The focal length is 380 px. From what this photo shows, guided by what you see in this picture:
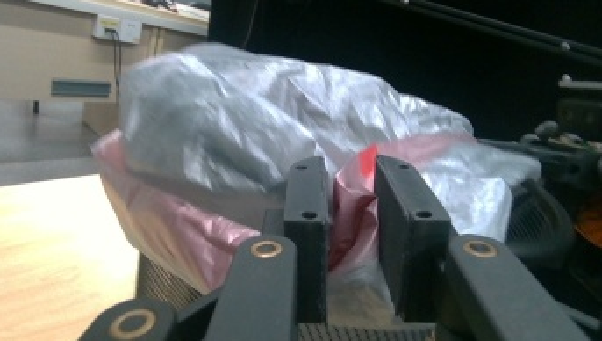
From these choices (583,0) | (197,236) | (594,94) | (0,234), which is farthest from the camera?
(583,0)

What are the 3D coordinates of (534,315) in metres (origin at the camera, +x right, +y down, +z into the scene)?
(0.034, 0.021, 0.055)

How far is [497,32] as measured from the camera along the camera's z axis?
1.045 m

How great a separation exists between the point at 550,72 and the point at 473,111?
8.62 inches

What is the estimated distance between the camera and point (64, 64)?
1.419m

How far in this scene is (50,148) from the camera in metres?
1.783

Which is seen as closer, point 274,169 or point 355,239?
point 355,239

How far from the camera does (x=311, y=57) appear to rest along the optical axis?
59.67 inches

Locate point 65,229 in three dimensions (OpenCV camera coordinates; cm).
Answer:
(-28.4, 7.1, 46.4)

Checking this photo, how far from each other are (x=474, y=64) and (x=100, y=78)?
4.534ft

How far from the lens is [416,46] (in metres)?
1.221

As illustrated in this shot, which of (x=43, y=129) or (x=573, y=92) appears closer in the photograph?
(x=573, y=92)

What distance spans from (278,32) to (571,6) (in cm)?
101.4

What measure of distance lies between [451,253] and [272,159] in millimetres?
103

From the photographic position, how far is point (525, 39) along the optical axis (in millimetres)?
1001

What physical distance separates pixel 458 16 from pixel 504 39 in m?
0.148

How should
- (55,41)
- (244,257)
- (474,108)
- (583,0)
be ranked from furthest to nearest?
(55,41)
(474,108)
(583,0)
(244,257)

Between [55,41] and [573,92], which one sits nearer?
[573,92]

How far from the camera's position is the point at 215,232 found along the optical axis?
0.503ft

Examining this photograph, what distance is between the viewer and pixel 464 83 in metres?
1.139

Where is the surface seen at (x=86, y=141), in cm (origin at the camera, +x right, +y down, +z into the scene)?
(-108.4, -14.7, 194.9)

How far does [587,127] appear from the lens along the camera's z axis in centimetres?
31.5

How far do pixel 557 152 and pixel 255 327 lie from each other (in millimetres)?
329
